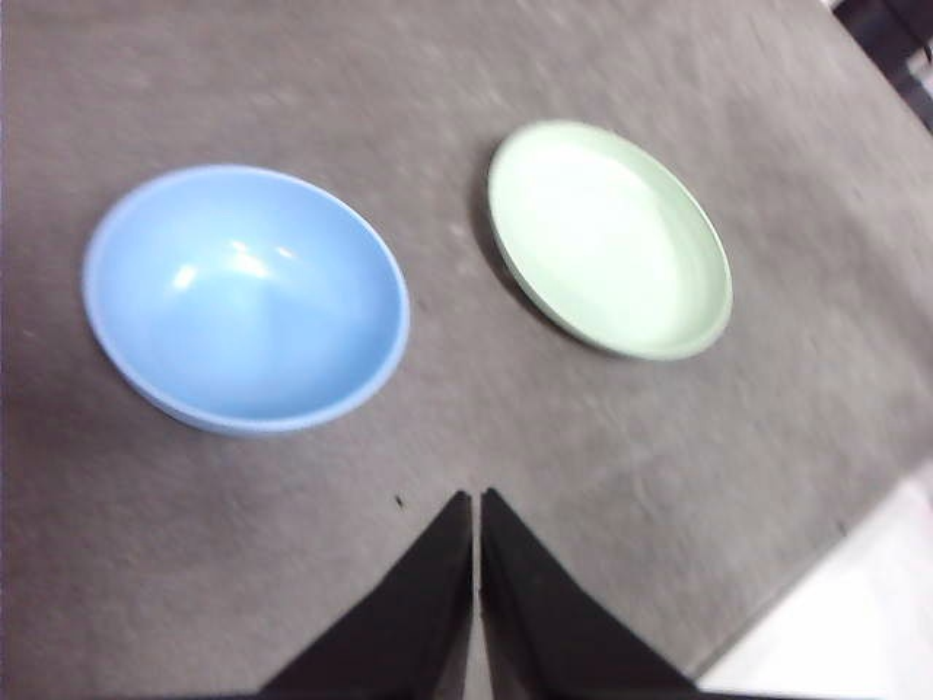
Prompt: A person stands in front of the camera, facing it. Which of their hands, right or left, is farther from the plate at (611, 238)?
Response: right

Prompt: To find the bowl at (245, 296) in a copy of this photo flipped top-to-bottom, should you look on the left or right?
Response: left

